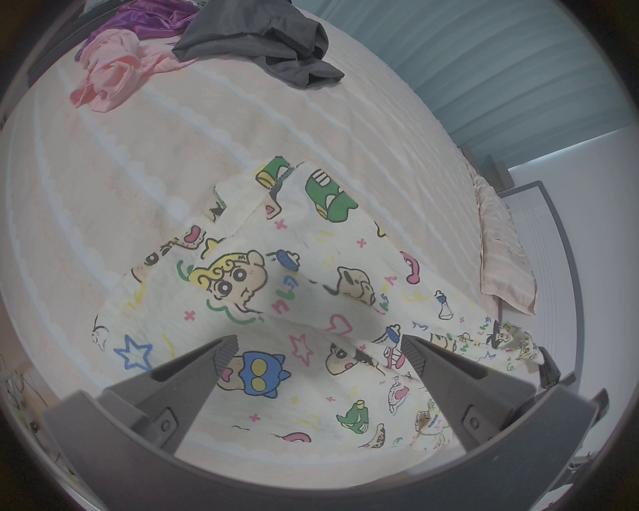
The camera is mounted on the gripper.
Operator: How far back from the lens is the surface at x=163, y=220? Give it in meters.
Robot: 0.104 meters.
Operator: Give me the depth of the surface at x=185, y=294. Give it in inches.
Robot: 3.8 inches.
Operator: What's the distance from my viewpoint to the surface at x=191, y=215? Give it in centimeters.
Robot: 11.6 centimeters.
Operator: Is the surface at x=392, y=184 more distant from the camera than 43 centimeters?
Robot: No.
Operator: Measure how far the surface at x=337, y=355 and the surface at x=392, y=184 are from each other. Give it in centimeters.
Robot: 25.1 centimeters.
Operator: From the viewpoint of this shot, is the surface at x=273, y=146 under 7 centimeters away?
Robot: No.
